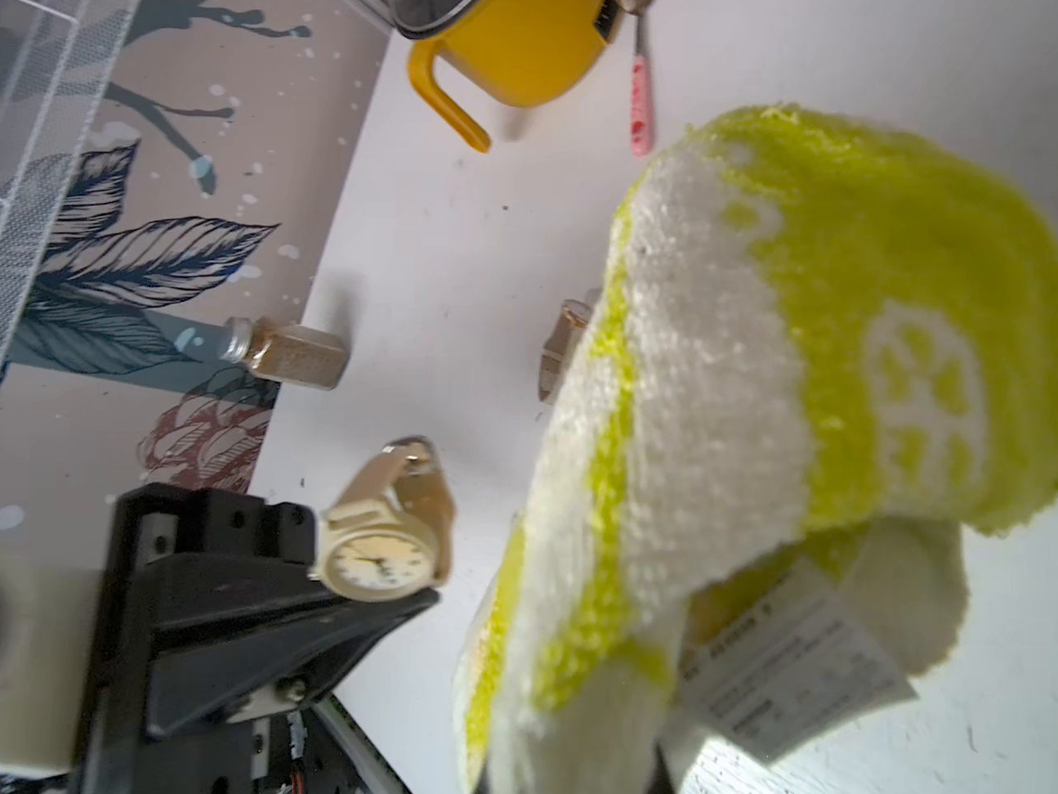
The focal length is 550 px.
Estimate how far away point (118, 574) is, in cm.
18.0
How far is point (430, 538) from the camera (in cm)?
16.4
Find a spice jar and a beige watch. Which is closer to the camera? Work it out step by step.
Spice jar: pixel (287, 352), depth ~ 56.8 cm
Beige watch: pixel (385, 532), depth ~ 15.5 cm
Compare the depths: 15.5 < 56.8
Answer: beige watch
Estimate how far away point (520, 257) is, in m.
0.484
